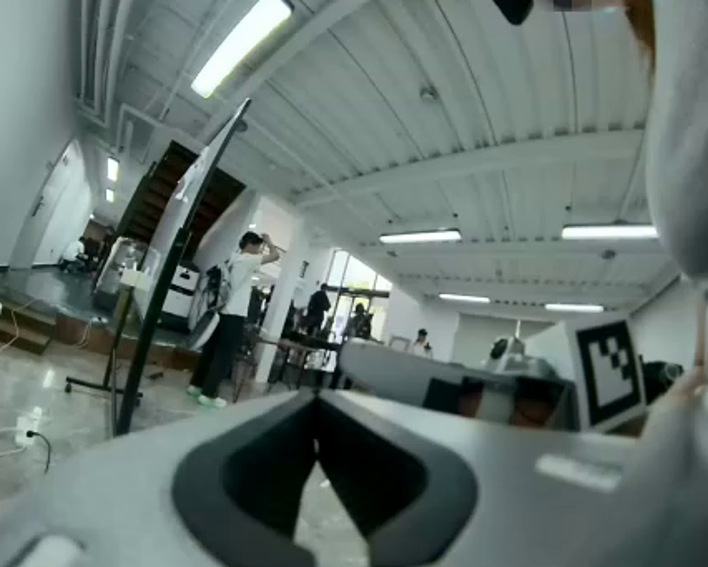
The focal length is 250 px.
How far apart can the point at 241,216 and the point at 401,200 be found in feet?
7.20

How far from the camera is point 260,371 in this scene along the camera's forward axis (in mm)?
3167

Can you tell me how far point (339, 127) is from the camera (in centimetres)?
212.5

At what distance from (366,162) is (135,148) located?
3378 mm

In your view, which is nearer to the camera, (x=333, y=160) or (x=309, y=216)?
(x=333, y=160)

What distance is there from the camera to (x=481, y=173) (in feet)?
7.62

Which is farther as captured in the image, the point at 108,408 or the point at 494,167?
the point at 494,167

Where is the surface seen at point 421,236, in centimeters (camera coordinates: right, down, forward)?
(88.3, -59.5, 324.5)

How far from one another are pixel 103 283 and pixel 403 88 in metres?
3.97

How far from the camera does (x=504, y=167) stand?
1.97 metres

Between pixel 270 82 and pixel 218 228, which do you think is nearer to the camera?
pixel 270 82

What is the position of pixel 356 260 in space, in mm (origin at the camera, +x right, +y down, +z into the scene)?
(51, -415, 4484)

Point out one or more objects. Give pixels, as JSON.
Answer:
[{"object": "whiteboard", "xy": [178, 213]}]

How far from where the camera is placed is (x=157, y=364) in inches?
82.32

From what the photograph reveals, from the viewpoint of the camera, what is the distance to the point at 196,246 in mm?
3847

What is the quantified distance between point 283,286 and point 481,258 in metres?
3.23

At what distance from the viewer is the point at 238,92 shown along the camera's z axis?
63.83 inches

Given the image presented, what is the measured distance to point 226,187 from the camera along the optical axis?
10.451 feet
